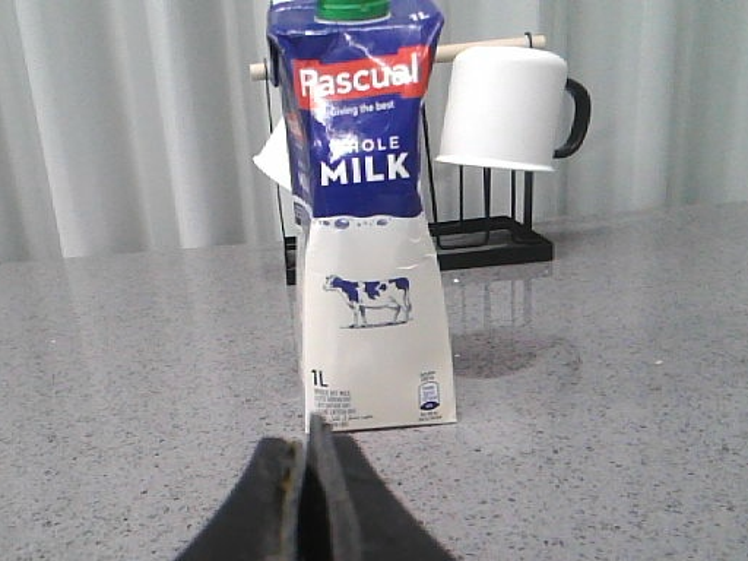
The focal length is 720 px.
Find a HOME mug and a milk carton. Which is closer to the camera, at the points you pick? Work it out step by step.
HOME mug: pixel (504, 88), depth ≈ 53.9 cm
Milk carton: pixel (352, 69), depth ≈ 29.1 cm
Depths: 29.1 < 53.9
Answer: milk carton
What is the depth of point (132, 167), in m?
0.78
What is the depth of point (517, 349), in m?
0.44
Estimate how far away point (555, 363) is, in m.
0.42
